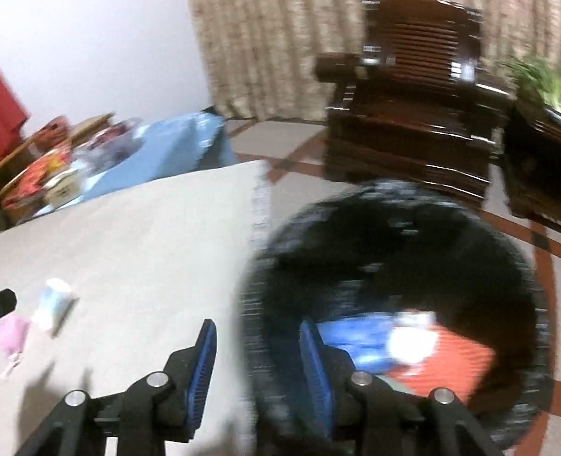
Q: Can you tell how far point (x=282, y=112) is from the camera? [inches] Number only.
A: 89.6
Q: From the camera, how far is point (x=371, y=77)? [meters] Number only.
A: 1.436
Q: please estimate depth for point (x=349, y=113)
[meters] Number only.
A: 1.147
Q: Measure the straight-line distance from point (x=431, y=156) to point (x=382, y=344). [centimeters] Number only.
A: 99.7
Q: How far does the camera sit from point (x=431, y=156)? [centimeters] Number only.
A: 102.5
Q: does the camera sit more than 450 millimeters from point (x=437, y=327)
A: No.
